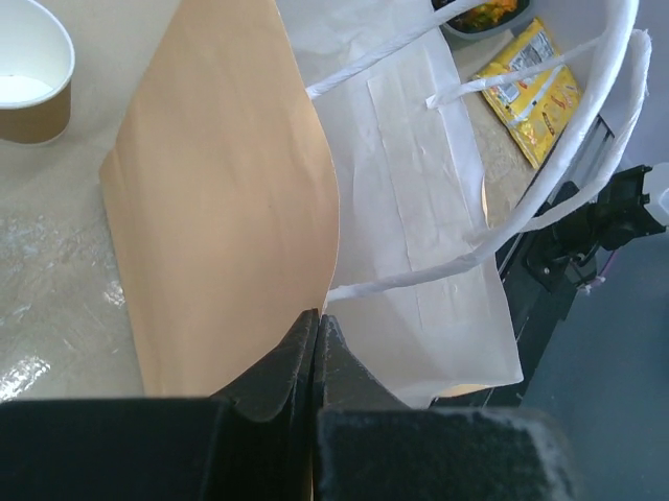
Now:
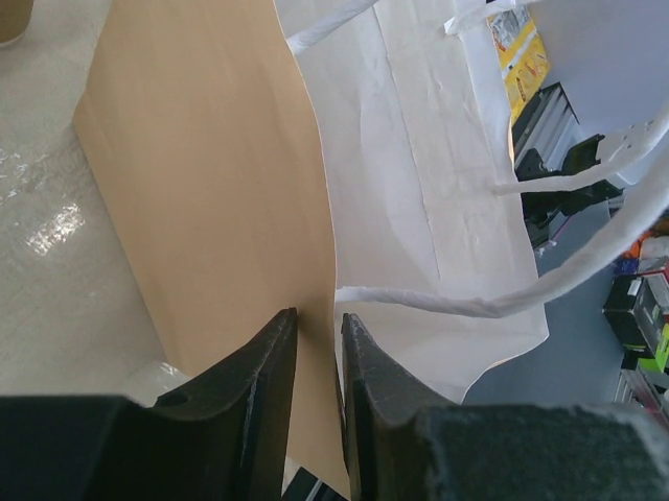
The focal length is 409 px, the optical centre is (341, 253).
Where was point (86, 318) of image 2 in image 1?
[109, 374]
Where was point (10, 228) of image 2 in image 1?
[48, 294]
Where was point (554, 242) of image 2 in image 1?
[602, 278]
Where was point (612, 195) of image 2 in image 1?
[653, 231]
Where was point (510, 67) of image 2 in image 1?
[534, 103]
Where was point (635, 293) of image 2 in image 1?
out of view
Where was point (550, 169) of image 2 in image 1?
[592, 201]
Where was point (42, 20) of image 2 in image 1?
[81, 117]
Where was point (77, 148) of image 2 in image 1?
[106, 221]
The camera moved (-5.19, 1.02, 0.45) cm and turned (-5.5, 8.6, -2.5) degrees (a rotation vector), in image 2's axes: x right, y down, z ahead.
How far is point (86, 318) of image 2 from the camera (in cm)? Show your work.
In image 1: (109, 374)
Lens distortion: small
Without the rotation = (109, 374) rotated by (5.5, -8.6, 2.5) degrees = (22, 330)
Disparity in x = 22 − 86 = -64 px
Pixels from centre = 22 − 341 = -319 px
Depth = (focal length × move right − pixels from centre × move ahead) ÷ disparity = (409 × (-5.19) − (-319) × 0.45) ÷ (-64) = (-2122.71 − (-143.55)) ÷ (-64) = -1979.16 ÷ (-64) = 30.9 cm
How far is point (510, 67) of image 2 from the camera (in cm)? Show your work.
In image 1: (534, 103)
Lens distortion: small
Without the rotation = (534, 103) rotated by (5.5, -8.6, 2.5) degrees = (476, 74)
Disparity in x = 476 − 510 = -34 px
Pixels from centre = 476 − 341 = 135 px
Depth = (focal length × move right − pixels from centre × move ahead) ÷ disparity = (409 × (-5.19) − 135 × 0.45) ÷ (-34) = (-2122.71 − 60.75) ÷ (-34) = -2183.46 ÷ (-34) = 64.2 cm
